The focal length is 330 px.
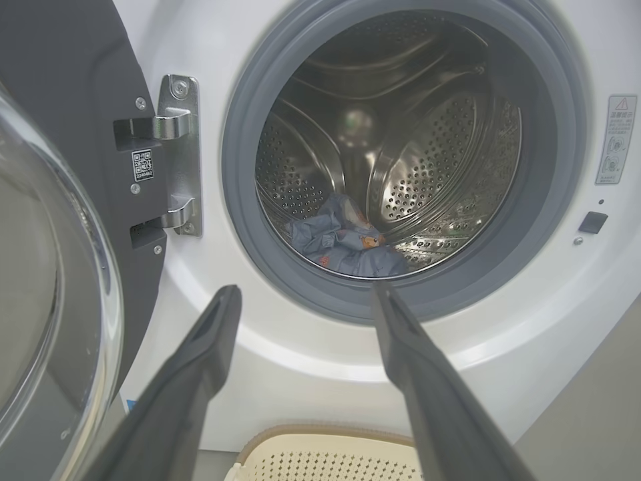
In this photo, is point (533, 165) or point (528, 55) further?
point (533, 165)

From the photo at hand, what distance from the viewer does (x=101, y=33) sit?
0.155m

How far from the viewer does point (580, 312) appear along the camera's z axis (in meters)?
0.342

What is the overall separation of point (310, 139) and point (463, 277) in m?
0.346

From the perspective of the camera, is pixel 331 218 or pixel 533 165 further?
pixel 331 218

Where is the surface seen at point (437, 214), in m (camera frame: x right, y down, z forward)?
(0.212, -0.046, 0.595)

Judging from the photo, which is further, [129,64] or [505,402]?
[505,402]

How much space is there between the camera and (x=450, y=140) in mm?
562

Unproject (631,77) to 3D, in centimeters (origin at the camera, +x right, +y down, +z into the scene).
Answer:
(24.0, -12.5, 24.0)

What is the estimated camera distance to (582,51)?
0.230m

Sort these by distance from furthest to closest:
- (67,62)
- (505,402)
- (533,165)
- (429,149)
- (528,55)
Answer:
(429,149), (505,402), (533,165), (528,55), (67,62)

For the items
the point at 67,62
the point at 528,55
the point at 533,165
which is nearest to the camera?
the point at 67,62

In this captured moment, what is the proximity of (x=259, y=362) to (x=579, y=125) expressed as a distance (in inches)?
14.79

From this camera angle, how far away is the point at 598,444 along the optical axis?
0.586m

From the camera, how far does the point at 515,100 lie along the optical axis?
29.0 centimetres

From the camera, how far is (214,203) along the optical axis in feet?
0.942

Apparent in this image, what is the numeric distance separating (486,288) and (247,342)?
0.260 meters

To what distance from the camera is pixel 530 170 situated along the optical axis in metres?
0.312

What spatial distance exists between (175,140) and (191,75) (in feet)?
0.163

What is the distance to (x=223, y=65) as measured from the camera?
230 millimetres

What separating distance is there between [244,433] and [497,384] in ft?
1.063

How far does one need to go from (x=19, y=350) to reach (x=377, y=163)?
0.531m

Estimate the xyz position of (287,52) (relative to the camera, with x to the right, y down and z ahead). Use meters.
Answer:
(-0.023, -0.132, 0.225)
